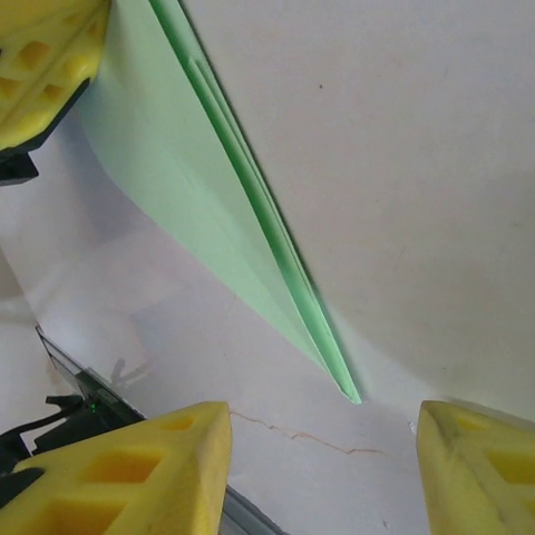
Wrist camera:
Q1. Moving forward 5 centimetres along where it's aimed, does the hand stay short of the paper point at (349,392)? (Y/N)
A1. N

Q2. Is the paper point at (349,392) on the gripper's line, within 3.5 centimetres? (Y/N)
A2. Y

